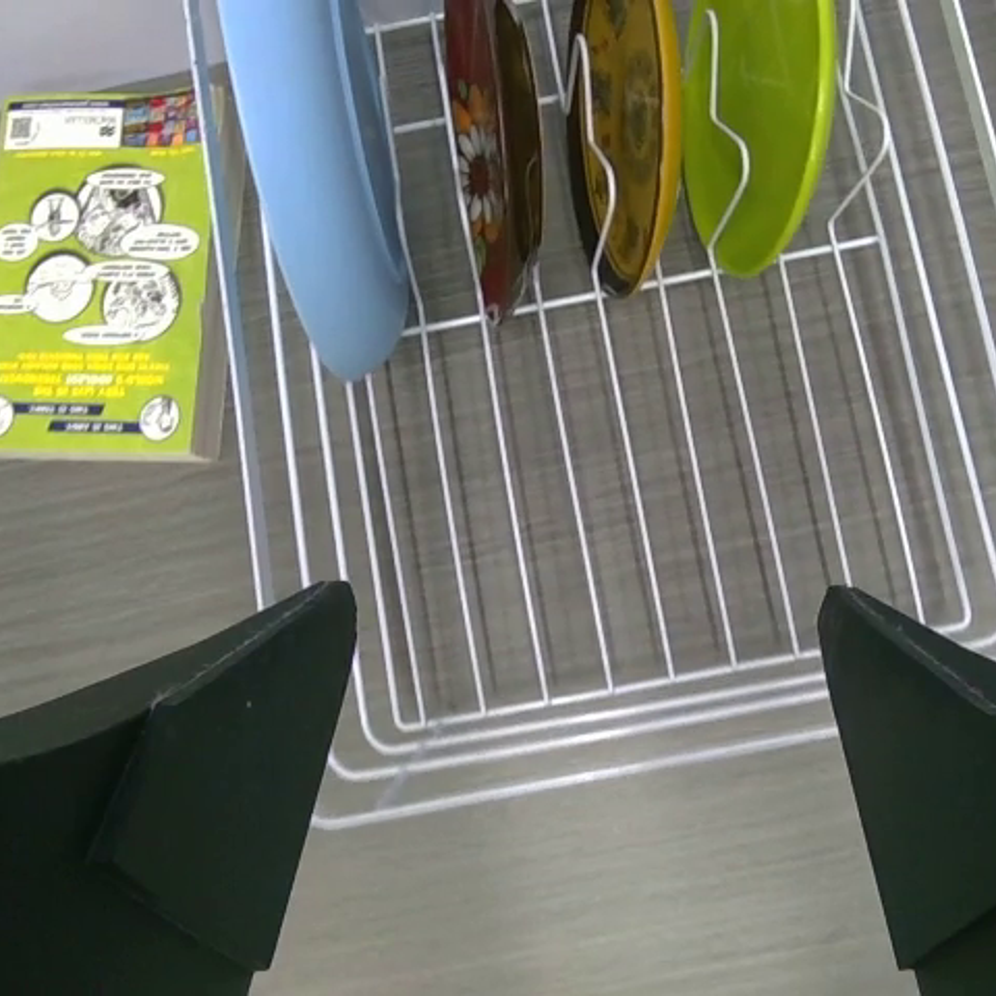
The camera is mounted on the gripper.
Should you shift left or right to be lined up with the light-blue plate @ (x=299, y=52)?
left
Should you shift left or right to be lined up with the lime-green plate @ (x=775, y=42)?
right
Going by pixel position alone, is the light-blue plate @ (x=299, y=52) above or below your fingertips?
above
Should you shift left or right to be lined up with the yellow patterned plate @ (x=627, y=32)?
right
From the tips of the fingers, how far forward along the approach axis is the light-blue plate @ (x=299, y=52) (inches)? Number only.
6.9
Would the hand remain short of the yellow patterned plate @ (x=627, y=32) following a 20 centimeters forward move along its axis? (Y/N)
Y
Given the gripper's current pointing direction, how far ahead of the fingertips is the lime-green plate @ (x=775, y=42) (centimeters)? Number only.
25.6
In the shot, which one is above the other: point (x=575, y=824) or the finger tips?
the finger tips
